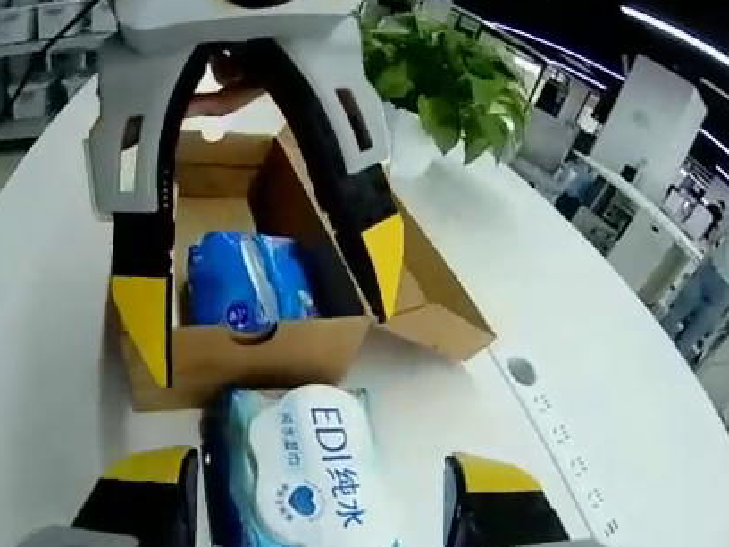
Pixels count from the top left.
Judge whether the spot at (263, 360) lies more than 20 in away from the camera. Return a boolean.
False

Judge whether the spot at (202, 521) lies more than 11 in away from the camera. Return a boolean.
False

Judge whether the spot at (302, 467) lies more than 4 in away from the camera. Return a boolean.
True

